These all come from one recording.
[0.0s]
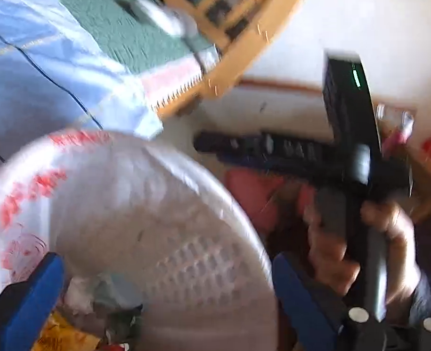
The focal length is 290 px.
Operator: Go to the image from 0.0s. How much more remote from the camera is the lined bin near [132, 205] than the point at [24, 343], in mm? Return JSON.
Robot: {"estimate_mm": 269}
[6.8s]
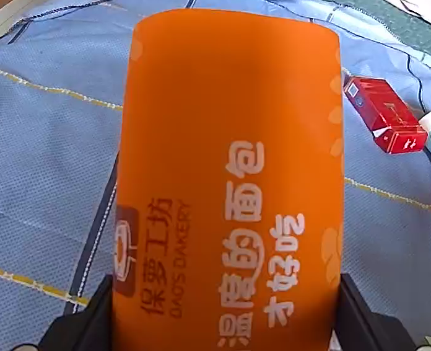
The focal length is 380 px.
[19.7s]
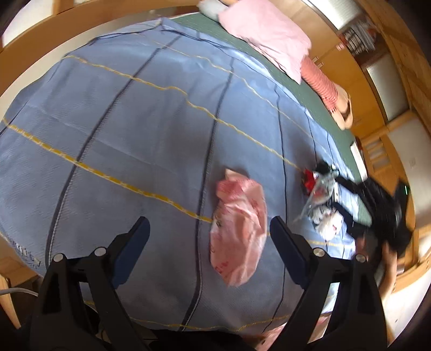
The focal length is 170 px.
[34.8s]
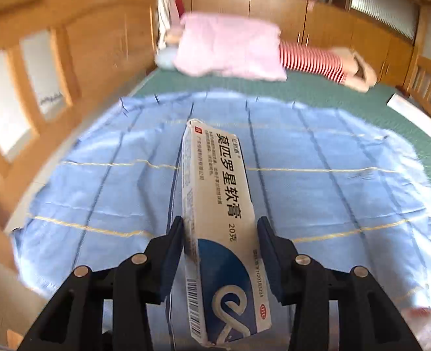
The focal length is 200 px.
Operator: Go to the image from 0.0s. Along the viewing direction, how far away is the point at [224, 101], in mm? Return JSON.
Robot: {"estimate_mm": 1522}
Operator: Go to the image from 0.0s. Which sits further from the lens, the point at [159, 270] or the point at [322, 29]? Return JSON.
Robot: {"estimate": "point at [322, 29]"}
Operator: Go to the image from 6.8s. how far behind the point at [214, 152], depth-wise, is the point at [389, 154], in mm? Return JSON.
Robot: {"estimate_mm": 261}
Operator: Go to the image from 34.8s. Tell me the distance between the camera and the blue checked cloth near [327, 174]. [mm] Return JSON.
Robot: {"estimate_mm": 388}
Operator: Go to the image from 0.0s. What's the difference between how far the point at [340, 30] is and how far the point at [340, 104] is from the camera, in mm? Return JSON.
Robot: {"estimate_mm": 920}
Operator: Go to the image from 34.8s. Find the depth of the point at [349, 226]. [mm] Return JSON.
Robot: {"estimate_mm": 296}
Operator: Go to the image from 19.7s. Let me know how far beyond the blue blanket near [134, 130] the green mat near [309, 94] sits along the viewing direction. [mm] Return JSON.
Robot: {"estimate_mm": 513}
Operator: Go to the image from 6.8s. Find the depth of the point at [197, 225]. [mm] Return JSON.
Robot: {"estimate_mm": 93}
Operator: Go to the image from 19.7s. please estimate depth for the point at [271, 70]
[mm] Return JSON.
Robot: {"estimate_mm": 521}
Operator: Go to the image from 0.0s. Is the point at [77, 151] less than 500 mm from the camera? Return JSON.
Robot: {"estimate": true}
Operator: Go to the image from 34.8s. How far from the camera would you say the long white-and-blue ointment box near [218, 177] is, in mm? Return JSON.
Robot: {"estimate_mm": 126}
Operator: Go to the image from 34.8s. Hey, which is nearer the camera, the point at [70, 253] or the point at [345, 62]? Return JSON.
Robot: {"estimate": "point at [70, 253]"}
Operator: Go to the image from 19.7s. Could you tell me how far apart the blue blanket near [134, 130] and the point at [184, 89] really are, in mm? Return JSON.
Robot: {"estimate_mm": 117}
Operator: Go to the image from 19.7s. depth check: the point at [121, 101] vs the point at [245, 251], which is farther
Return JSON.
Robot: {"estimate": "point at [121, 101]"}
